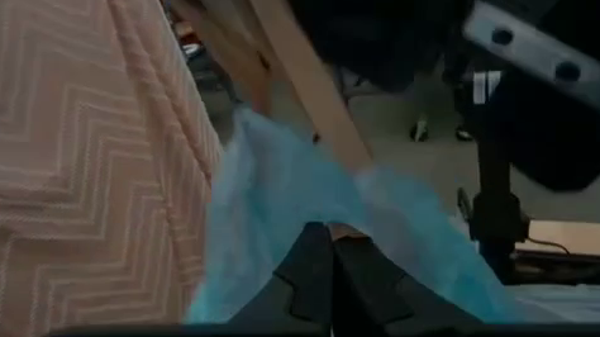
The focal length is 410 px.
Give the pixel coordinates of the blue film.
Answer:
(305, 213)

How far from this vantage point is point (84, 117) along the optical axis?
1101mm

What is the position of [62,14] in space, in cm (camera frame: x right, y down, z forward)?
(-62.3, -40.3, 106.0)

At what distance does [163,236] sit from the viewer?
1319 mm

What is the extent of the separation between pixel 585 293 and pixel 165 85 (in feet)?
3.99

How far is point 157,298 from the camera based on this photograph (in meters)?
1.29

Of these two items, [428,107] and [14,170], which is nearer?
[14,170]

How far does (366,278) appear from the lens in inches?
2.96

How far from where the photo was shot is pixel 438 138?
2.83 metres

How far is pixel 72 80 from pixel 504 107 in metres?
1.18

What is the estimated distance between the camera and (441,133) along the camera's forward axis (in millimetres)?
2892

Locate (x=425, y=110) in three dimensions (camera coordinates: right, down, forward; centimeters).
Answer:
(98.5, -45.0, 322.0)

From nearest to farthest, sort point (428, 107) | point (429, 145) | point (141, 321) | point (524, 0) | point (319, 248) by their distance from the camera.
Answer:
point (319, 248) → point (524, 0) → point (141, 321) → point (429, 145) → point (428, 107)

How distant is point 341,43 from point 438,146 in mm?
2773

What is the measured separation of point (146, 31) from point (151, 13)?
7.0cm

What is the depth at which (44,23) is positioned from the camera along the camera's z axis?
102.0cm

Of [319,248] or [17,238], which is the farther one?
[17,238]

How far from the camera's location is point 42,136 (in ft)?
3.29
